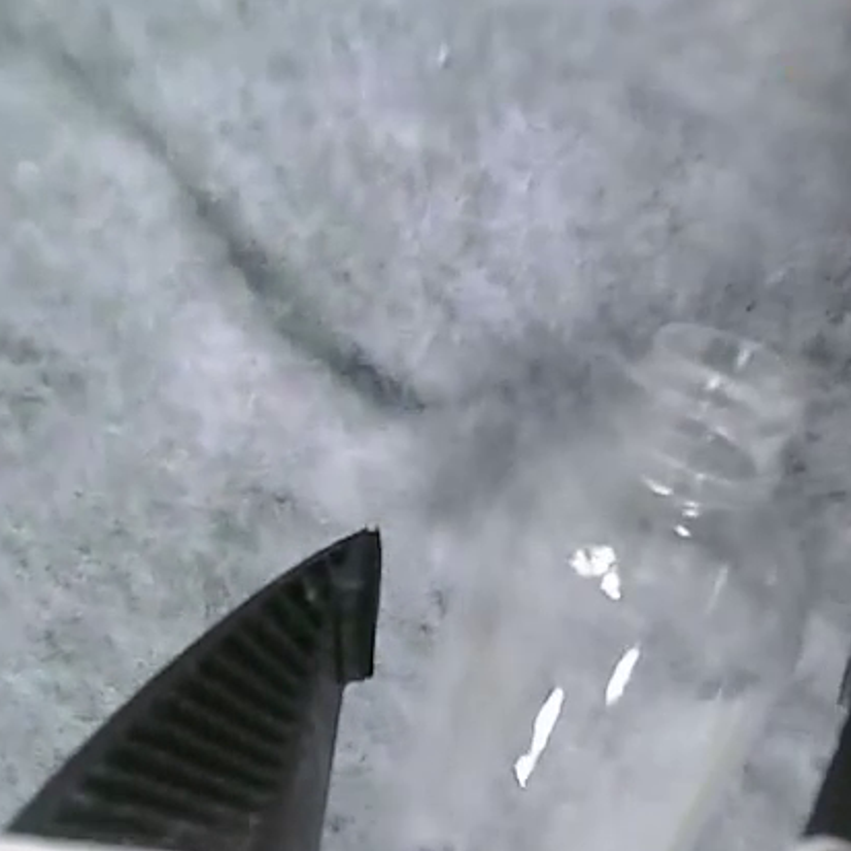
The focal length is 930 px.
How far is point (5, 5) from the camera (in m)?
0.114
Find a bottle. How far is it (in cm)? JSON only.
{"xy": [617, 654], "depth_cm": 13.9}
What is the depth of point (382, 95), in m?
0.118
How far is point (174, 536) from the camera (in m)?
0.147
